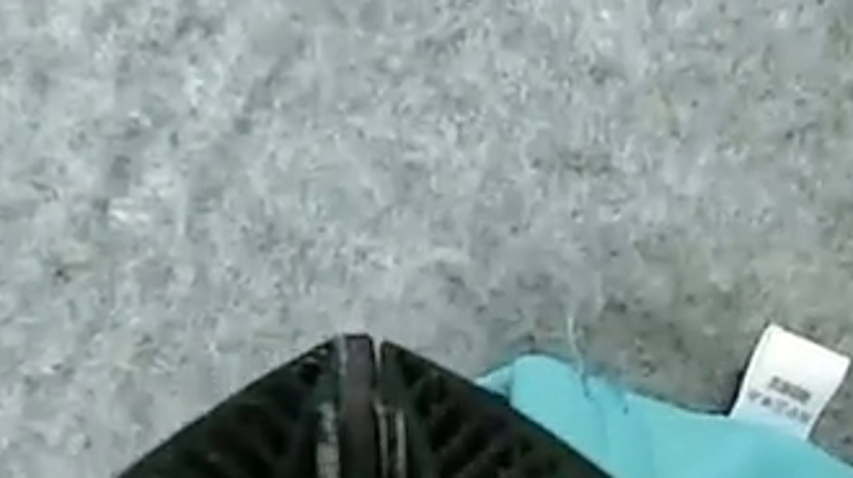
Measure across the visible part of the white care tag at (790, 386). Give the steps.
Physical span ≈ 1.3 cm
Endpoints: (745, 367), (825, 402)
Span in pixels = √((825 − 745)² + (402 − 367)²) = 87 px
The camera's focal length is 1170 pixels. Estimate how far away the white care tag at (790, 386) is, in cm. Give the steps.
Distance = focal length × physical span ÷ span in pixels = 1170 × 1.3 ÷ 87 = 17.5 cm
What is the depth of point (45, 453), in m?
0.158
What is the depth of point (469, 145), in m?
0.165
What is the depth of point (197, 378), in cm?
16.1
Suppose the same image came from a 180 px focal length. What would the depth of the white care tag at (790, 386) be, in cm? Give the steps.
Distance = focal length × physical span ÷ span in pixels = 180 × 1.3 ÷ 87 = 2.7 cm
